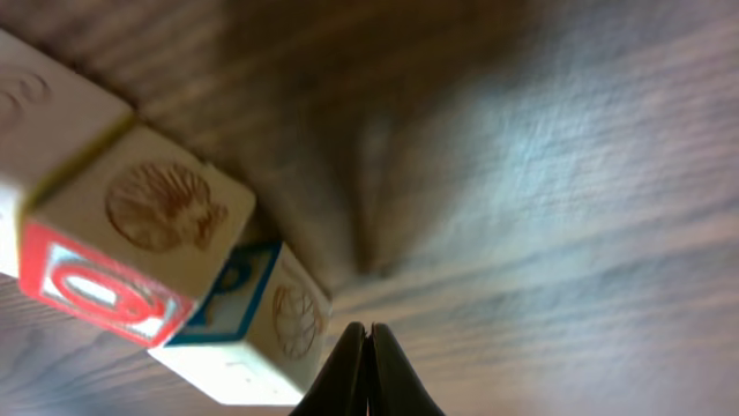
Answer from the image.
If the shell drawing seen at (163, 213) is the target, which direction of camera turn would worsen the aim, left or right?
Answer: right
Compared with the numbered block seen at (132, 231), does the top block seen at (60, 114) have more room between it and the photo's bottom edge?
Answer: yes
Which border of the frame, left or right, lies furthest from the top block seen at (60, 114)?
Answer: right
